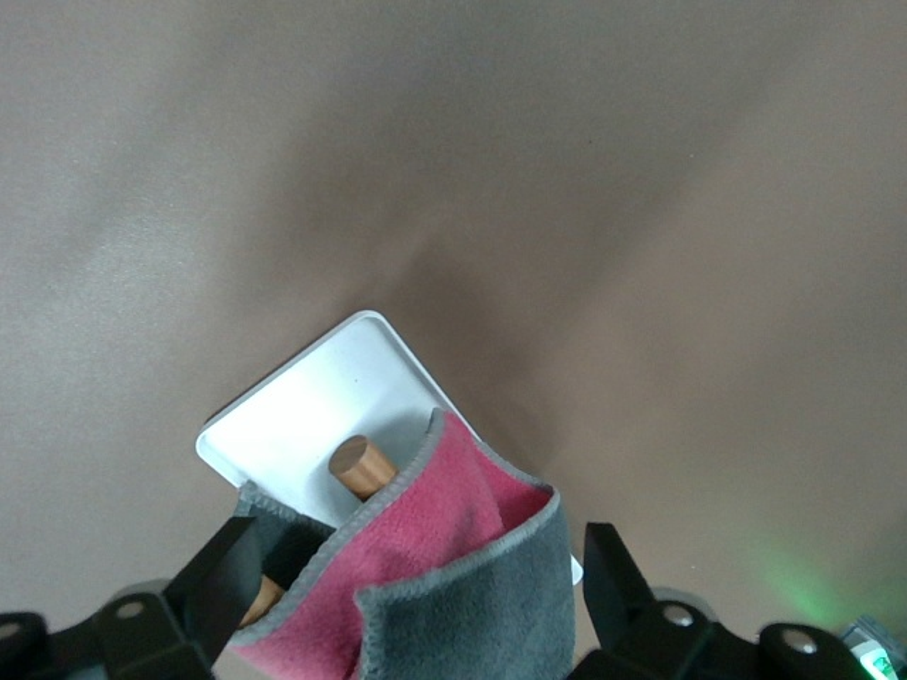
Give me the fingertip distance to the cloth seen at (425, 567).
0.5cm
